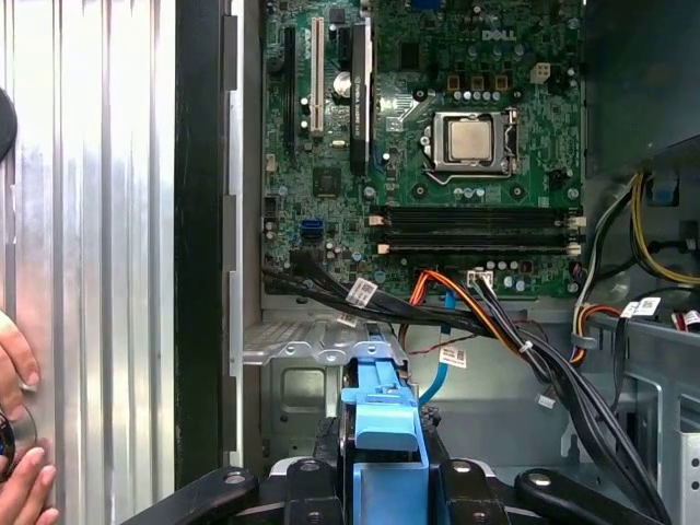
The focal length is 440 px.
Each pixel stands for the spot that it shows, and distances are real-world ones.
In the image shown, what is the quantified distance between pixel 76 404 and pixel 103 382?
0.03 m

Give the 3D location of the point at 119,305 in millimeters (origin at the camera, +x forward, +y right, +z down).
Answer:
(350, -186, 30)

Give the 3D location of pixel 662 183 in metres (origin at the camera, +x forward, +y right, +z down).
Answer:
(0.340, 0.249, -0.068)

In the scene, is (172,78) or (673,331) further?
(673,331)

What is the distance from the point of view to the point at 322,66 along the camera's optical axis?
32.0cm

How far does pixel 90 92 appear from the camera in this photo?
34.9 cm

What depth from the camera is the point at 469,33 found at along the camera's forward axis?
1.085 ft

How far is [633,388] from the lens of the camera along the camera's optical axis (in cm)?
33.7

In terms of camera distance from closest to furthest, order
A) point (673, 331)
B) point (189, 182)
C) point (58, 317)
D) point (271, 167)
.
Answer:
point (189, 182) → point (673, 331) → point (271, 167) → point (58, 317)

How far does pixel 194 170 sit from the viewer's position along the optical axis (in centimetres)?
17.4

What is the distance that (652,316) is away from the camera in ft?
0.83

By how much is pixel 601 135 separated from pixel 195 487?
1.150 ft

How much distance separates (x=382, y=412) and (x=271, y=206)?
0.23 metres

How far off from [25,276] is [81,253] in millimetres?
50

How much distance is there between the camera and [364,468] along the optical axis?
0.379 feet

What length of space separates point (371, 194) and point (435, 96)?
0.296 ft

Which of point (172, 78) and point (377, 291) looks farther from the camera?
point (377, 291)

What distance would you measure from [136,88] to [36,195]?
0.391 ft

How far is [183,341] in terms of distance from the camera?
17.4 centimetres

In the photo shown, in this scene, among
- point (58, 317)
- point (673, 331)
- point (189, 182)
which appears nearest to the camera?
point (189, 182)

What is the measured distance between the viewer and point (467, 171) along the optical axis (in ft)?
1.07

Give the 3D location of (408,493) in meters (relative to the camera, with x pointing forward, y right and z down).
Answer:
(0.114, 0.016, 0.060)

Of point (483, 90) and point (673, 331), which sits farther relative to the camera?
point (483, 90)
